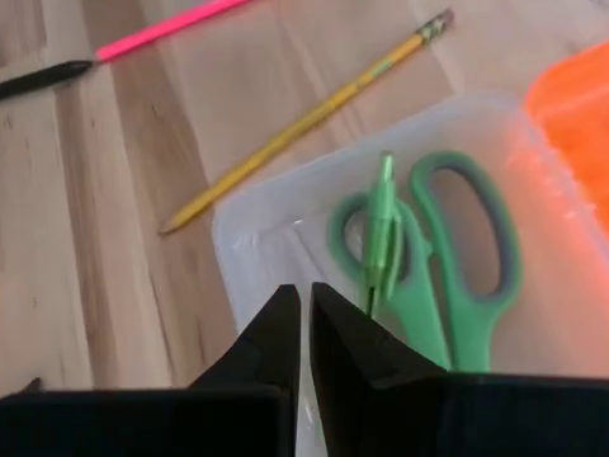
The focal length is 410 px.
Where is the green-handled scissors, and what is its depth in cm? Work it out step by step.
Position in the image: (475, 311)
Edge pixels: (402, 251), (522, 272)
Size in pixels = √((522 − 402)² + (272 − 251)²) = 122 px
Real size ≈ 4.8 cm
Distance = focal length × real size / size in pixels = 410 × 4.8 / 122 = 16.1 cm
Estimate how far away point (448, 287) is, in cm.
16.7
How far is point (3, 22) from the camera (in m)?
0.308
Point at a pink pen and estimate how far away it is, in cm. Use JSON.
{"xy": [161, 29], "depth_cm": 26.0}
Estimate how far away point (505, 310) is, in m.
0.166
